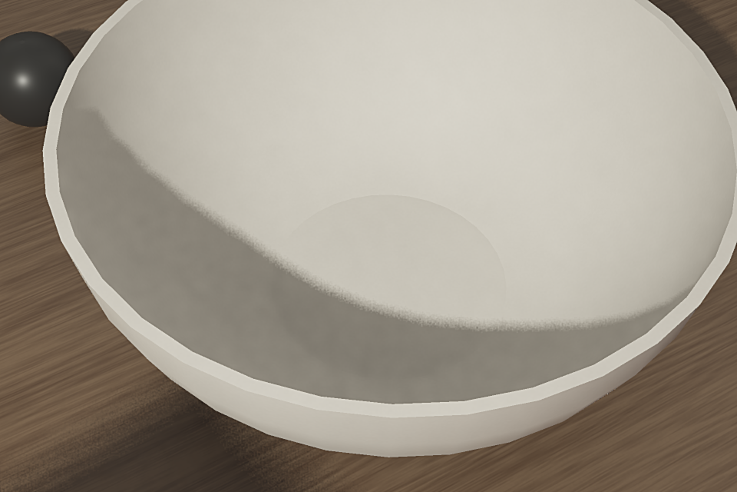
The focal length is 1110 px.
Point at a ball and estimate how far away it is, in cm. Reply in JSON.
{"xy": [31, 76], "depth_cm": 33.1}
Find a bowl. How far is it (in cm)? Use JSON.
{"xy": [394, 206], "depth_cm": 32.7}
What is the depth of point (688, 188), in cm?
27.9
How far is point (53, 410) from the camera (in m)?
0.285
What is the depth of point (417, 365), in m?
0.291
